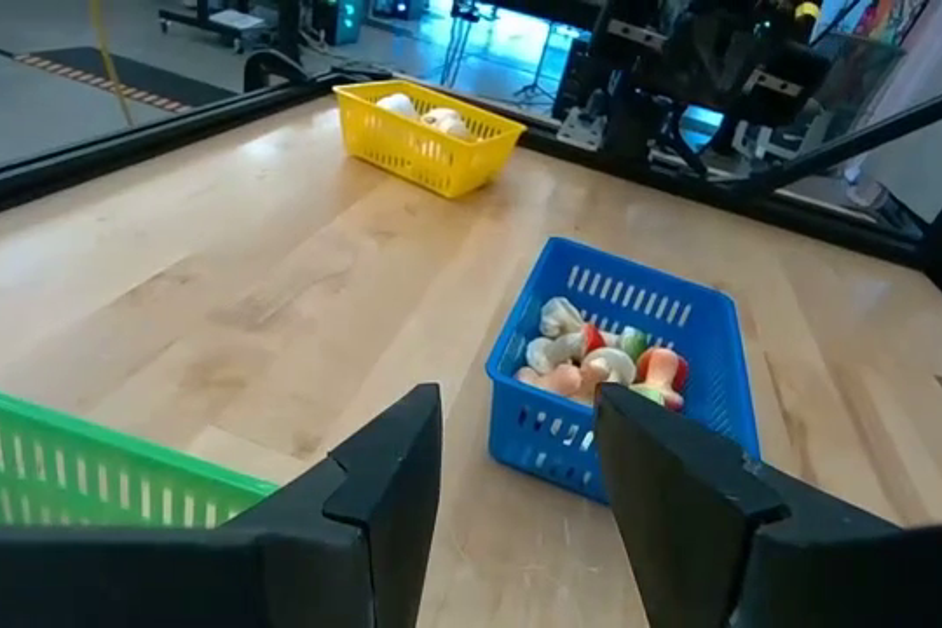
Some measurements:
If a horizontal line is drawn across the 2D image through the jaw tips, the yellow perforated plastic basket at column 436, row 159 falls above it.
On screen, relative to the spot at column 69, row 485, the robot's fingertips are higher.
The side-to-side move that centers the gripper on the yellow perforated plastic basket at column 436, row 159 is 0.04 m left.
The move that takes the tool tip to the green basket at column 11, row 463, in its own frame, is 0.15 m left, 0.05 m down and 0.05 m forward.
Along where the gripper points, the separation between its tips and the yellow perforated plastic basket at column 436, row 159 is 0.42 m.
